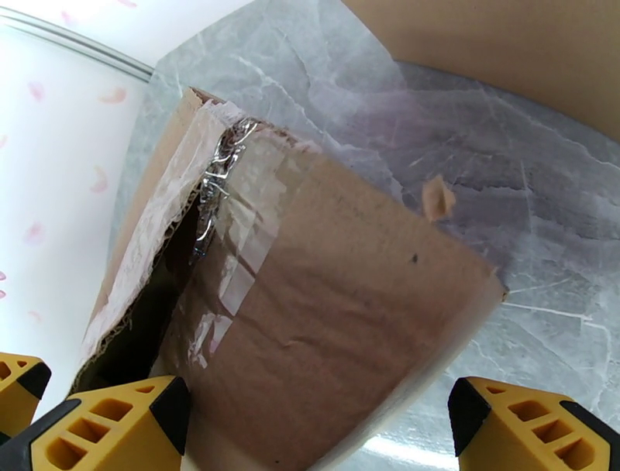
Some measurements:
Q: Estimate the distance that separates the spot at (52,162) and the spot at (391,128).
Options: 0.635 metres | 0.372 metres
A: 0.635 metres
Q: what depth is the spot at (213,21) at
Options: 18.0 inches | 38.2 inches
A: 18.0 inches
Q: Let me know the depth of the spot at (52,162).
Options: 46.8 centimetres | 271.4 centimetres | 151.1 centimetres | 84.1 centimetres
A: 46.8 centimetres
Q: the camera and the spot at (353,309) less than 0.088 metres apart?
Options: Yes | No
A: Yes
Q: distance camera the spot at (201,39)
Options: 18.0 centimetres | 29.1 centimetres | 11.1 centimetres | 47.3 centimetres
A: 47.3 centimetres
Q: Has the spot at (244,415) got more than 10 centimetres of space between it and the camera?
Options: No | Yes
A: No
